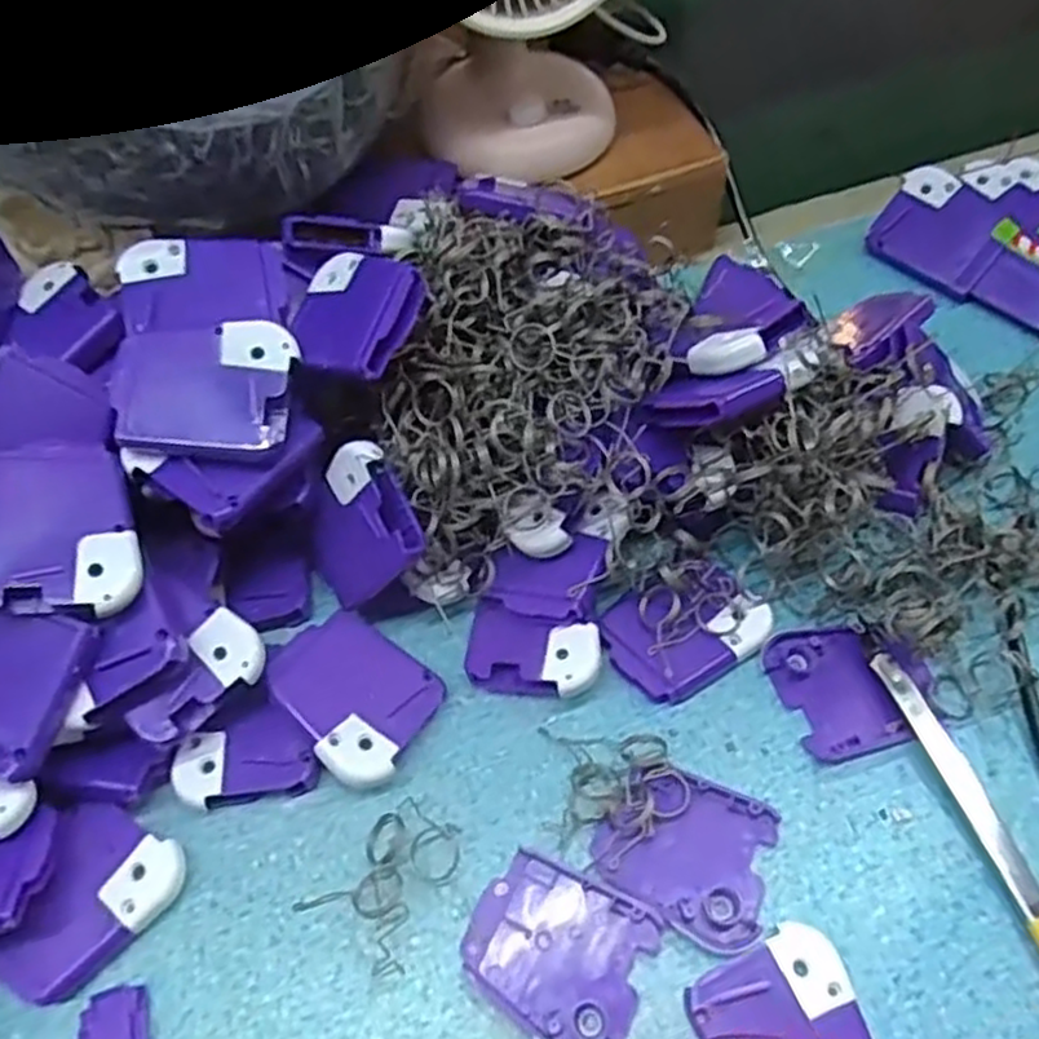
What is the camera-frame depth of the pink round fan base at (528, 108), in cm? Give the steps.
Opposite edges: (417, 108), (615, 108)
Actual size across the line of sight ≈ 10.2 cm
Size in the image = 615 − 417 = 198 px
Focal length ≈ 870 px
Distance from the camera = focal length × actual size / size in the image = 870 × 10.2 / 198 = 44.8 cm
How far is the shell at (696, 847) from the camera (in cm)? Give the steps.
Opposite edges: (597, 825), (760, 934)
Actual size across the line of sight ≈ 6.9 cm
Size in the image = √((760 − 597)² + (934 − 825)²) = 196 px
Distance from the camera = focal length × actual size / size in the image = 870 × 6.9 / 196 = 30.6 cm
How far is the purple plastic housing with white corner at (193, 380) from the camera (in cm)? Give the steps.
Opposite edges: (110, 388), (288, 388)
Actual size across the line of sight ≈ 6.4 cm
Size in the image = 288 − 110 = 178 px
Distance from the camera = focal length × actual size / size in the image = 870 × 6.4 / 178 = 31.3 cm
